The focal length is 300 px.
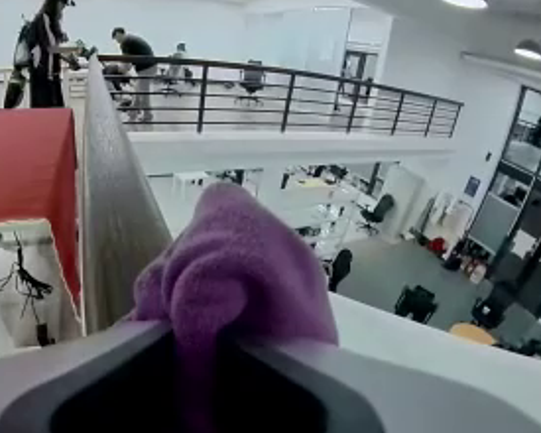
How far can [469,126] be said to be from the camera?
622.8 cm

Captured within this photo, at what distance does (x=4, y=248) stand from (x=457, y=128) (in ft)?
26.675

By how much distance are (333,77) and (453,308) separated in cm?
491.5

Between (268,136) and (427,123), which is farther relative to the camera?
(427,123)

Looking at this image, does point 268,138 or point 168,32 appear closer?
point 268,138

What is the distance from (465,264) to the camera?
6.841 meters

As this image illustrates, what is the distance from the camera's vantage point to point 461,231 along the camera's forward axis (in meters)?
6.756

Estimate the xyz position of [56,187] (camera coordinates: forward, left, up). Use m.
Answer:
(0.671, 0.583, 0.066)

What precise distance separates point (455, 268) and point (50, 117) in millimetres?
8155

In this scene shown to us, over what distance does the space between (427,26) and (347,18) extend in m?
1.463

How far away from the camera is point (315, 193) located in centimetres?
527.8

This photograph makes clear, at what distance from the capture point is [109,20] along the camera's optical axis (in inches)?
214.33

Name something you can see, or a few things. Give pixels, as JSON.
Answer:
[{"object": "handrail", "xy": [115, 201]}, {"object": "cloth", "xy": [233, 264]}]

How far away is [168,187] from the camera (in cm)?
737.4

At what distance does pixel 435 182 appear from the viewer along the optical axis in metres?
7.107

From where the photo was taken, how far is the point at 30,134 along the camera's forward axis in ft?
3.061

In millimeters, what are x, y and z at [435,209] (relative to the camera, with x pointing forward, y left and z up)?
(7170, -4084, 93)

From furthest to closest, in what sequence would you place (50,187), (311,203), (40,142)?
(311,203), (40,142), (50,187)
